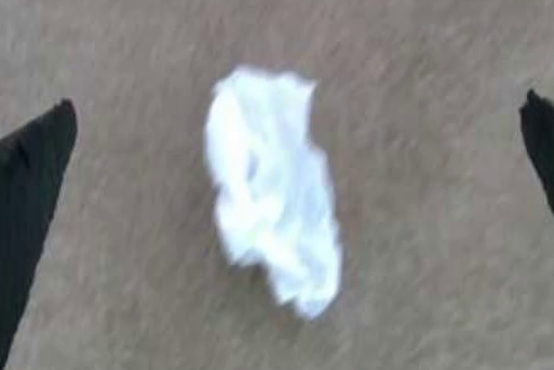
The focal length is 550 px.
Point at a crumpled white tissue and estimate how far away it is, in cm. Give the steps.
Position in the image: (273, 190)
Edge pixels: (216, 202), (331, 184)
Size in pixels = sqrt((331 - 216)**2 + (202 - 184)**2) = 116 px
True size ~ 4.1 cm
Depth = focal length * true size / size in pixels = 550 * 4.1 / 116 = 19.4 cm
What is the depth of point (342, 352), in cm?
19.8
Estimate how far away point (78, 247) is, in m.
0.211
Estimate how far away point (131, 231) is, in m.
0.210
